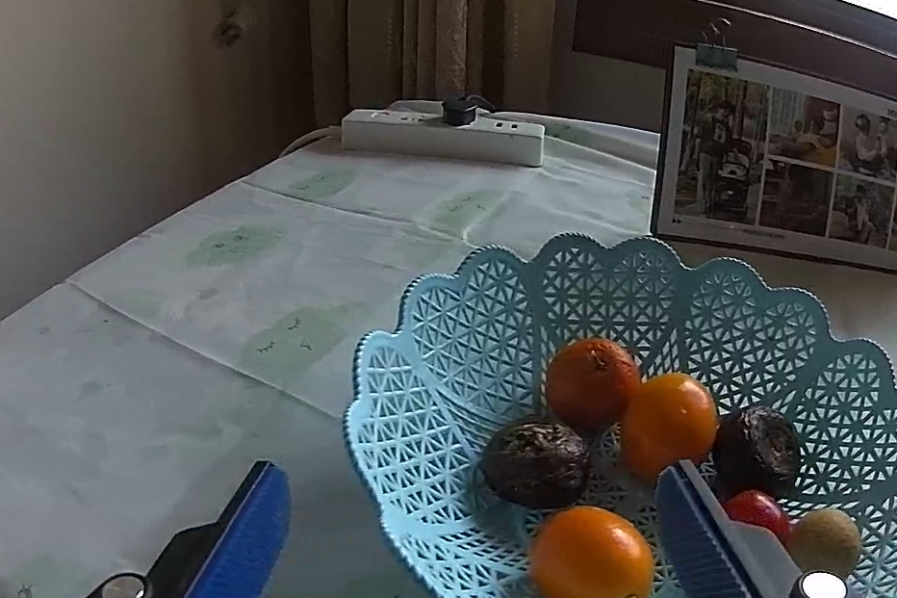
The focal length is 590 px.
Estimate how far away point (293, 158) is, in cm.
50.6
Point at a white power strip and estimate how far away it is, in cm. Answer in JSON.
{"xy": [487, 140], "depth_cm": 51.3}
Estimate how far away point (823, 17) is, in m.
0.727
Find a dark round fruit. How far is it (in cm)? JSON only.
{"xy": [535, 461], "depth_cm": 20.0}
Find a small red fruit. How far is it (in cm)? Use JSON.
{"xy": [755, 509], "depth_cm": 18.1}
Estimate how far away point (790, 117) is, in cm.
38.1
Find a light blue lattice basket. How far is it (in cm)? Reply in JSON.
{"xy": [461, 366], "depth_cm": 24.1}
